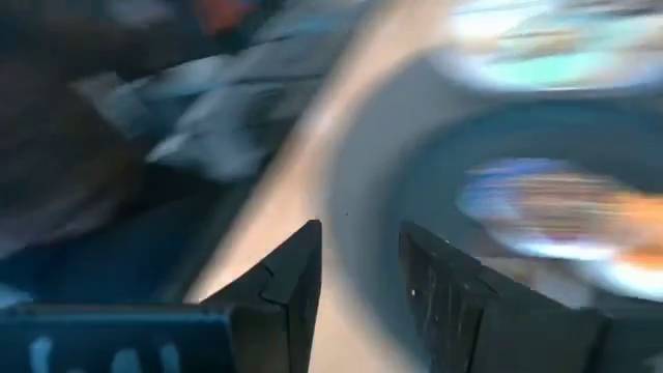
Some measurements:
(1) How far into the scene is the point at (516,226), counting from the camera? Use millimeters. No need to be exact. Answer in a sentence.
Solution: I'd estimate 167 mm.
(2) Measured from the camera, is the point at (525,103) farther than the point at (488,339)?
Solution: yes
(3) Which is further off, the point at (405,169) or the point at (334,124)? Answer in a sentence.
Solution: The point at (334,124) is further.
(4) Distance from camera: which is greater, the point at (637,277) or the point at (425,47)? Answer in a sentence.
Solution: The point at (425,47) is the more distant one.
